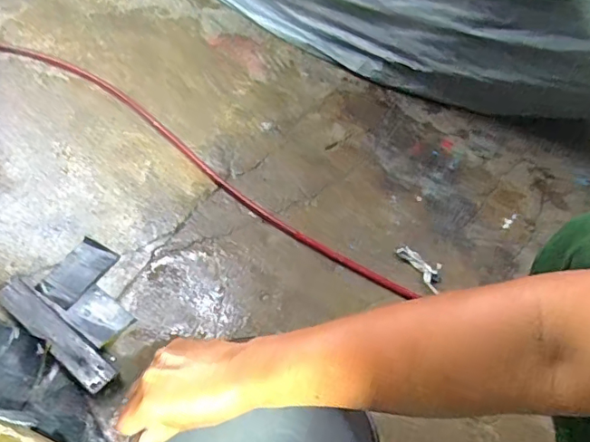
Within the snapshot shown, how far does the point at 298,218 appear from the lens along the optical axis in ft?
3.080

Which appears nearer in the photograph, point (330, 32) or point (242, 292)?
point (242, 292)

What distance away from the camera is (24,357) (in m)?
0.745

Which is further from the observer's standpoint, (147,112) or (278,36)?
(278,36)

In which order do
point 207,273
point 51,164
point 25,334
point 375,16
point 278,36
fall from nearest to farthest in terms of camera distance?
point 25,334 < point 207,273 < point 51,164 < point 375,16 < point 278,36

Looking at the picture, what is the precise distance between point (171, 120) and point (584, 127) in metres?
0.857

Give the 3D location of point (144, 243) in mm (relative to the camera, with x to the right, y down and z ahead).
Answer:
(-254, 37, 887)

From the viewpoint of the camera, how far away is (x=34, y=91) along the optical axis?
1.098m

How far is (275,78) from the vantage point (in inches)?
45.81

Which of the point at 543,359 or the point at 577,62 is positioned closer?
the point at 543,359

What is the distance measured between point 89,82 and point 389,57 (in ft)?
2.113

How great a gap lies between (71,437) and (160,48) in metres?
0.843

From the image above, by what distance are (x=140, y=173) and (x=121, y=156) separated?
0.058 m

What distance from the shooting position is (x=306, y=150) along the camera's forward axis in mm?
1014

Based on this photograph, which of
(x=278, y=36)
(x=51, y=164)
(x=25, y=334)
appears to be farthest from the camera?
(x=278, y=36)

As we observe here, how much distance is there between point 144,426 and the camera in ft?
1.513

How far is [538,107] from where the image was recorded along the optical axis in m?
1.072

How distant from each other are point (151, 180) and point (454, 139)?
61.1cm

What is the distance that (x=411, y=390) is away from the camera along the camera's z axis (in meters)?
0.378

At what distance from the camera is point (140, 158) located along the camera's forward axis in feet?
3.288

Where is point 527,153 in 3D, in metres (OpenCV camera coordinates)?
(0.483, -0.141, 1.095)

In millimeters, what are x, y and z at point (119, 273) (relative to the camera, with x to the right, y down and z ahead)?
(-284, 84, 849)

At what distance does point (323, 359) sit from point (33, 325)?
1.774ft
